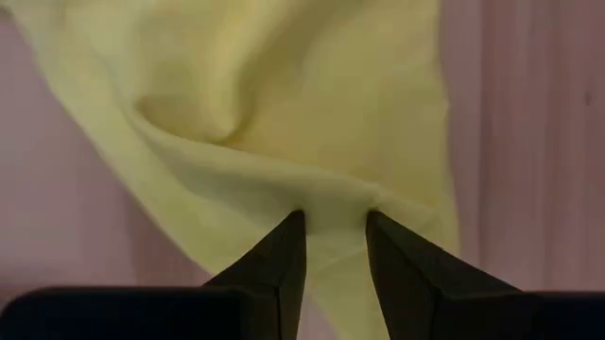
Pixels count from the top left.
Along the camera's viewing axis, the spot at (469, 80) is 0.118 metres out.
The spot at (19, 316) appears at a camera distance of 0.036 metres.
The camera depth at the spot at (45, 80) is 0.121 metres.
As the crow flies, the spot at (45, 80) to the spot at (469, 80) is 0.167 metres.
The spot at (307, 98) sits 0.119 metres from the camera.
The distance from the camera to the spot at (86, 115) is 0.120 metres.
The camera is separated from the spot at (348, 22) by 0.116 metres.
The range from the camera to the spot at (397, 202) is 0.116 metres.
